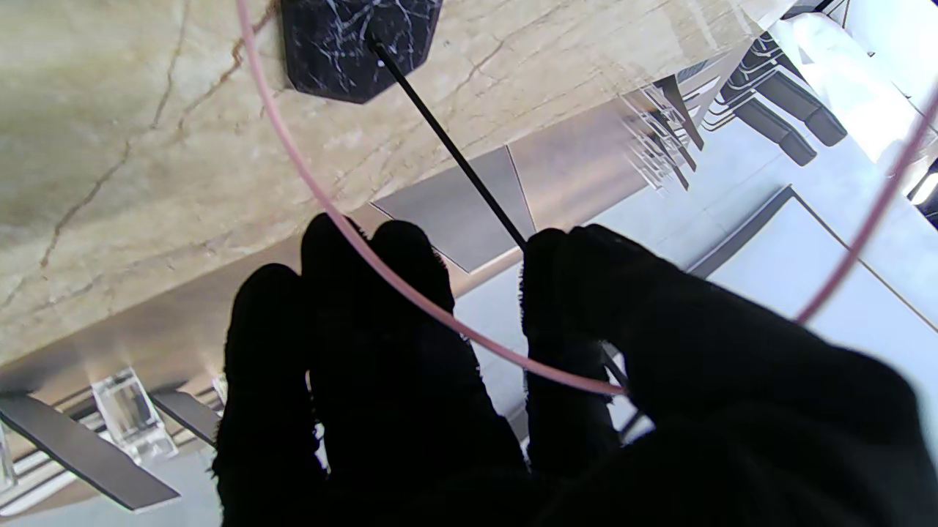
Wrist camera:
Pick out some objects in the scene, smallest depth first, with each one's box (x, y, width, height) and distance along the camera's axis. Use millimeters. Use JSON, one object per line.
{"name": "black marble octagonal base", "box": [281, 0, 162, 104], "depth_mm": 211}
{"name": "clear acrylic block", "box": [92, 368, 86, 97], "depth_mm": 339}

